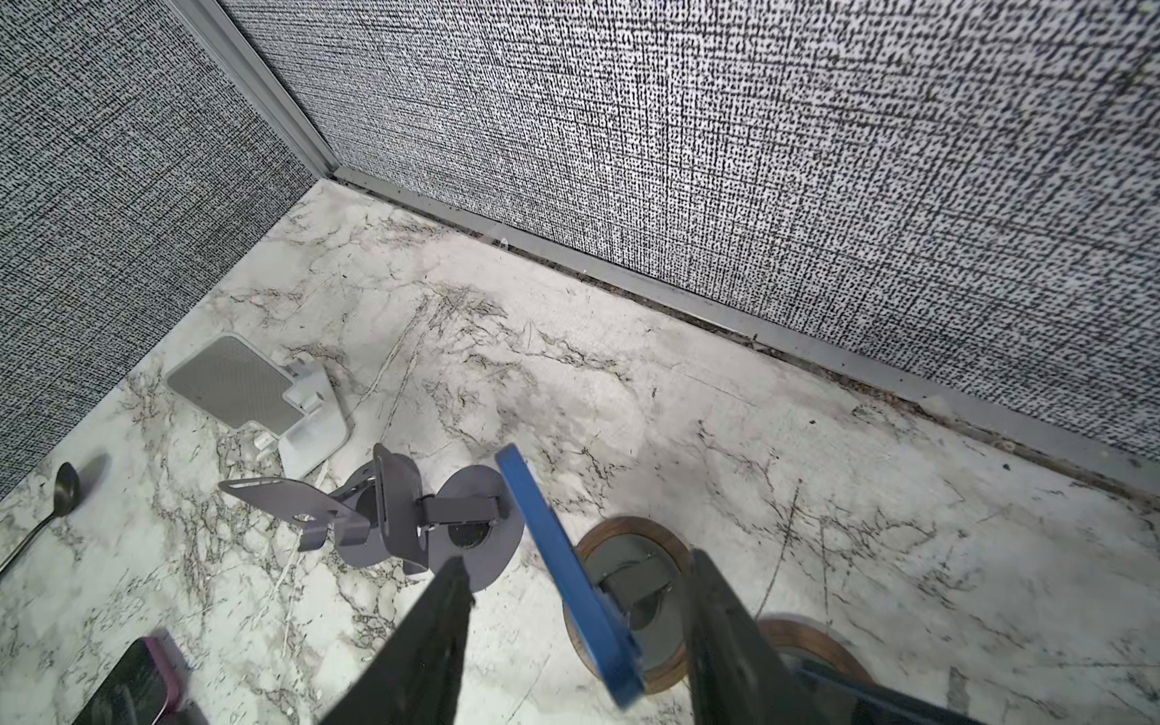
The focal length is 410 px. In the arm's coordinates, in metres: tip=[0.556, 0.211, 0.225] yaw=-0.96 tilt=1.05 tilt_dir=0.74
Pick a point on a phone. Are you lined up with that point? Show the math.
Phone: pixel (135, 696)
Where the gripper would land if it went straight down: (567, 582)
Gap right in the picture ≈ -0.386 m
Gap up in the picture ≈ -0.051 m
Picture right, in the arm's axes = (cos(yaw), sin(yaw)) = (cos(-0.96), sin(-0.96)) = (0.574, -0.819)
Picture up, in the arm's axes = (-sin(yaw), cos(yaw)) = (0.819, 0.574)
Move = gap right * picture right + gap up * picture up = -0.386 * (0.574, -0.819) + (-0.051) * (0.819, 0.574) = (-0.263, 0.287) m
New position = tip + move = (0.556, 0.211) + (-0.263, 0.287) = (0.293, 0.498) m
Distance to move = sqrt((-0.263)^2 + 0.287^2) = 0.389 m
Lined up (within 0.02 m)? 0.389 >= 0.02, so no
